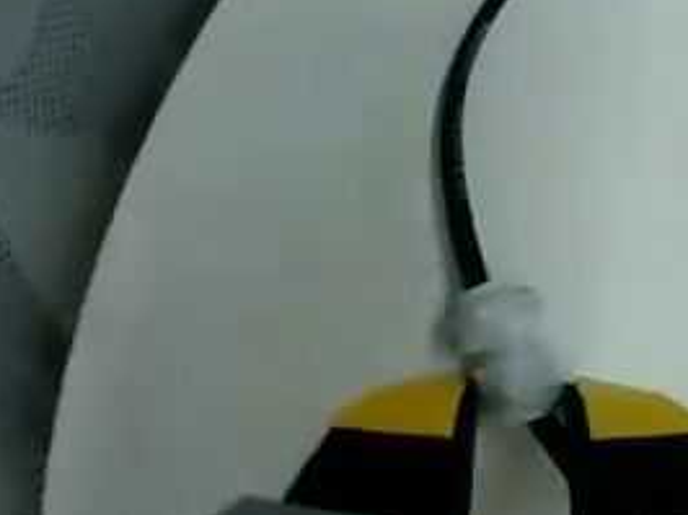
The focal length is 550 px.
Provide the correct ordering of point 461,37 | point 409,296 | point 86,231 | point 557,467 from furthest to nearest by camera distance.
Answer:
1. point 86,231
2. point 461,37
3. point 409,296
4. point 557,467

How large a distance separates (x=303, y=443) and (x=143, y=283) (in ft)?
0.213

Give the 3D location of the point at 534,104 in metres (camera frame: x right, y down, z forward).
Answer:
(0.057, -0.046, 0.153)

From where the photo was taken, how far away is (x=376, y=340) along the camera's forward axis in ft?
0.457

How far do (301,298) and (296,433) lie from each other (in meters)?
0.036

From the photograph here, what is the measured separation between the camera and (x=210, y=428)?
14.0 centimetres

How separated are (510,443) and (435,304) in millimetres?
40

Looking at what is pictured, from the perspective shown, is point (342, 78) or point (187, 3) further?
point (187, 3)

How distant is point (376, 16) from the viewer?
175 millimetres

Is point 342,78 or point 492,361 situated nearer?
point 492,361

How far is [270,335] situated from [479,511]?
0.224ft

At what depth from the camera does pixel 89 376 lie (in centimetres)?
15.1

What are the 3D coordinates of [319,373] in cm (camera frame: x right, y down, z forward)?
(-0.8, 3.0, 14.0)

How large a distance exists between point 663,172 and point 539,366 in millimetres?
73

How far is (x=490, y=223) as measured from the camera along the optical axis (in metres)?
0.143

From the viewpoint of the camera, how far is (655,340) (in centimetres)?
12.4

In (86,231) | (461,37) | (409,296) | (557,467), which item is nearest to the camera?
(557,467)

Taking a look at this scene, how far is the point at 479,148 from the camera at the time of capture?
0.151 m

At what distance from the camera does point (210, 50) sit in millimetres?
183

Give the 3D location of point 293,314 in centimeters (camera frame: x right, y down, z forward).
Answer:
(-1.4, 1.5, 14.6)

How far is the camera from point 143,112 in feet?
0.662

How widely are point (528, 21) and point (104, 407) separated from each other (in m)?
0.184
